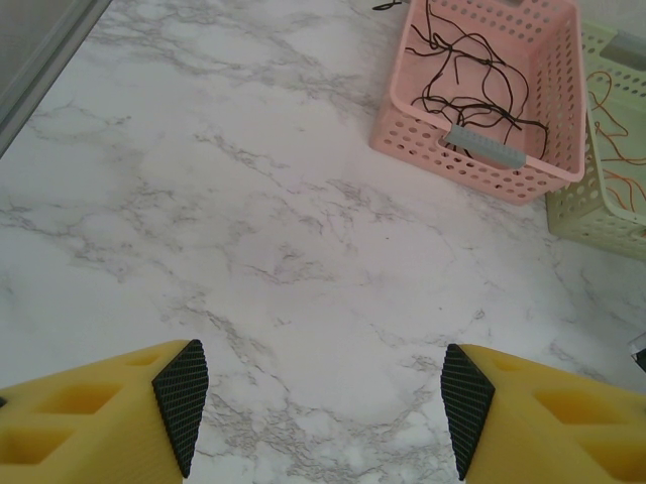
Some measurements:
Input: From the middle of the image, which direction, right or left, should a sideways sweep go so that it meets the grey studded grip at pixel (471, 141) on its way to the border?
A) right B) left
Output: A
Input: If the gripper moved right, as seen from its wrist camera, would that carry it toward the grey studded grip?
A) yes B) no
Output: A
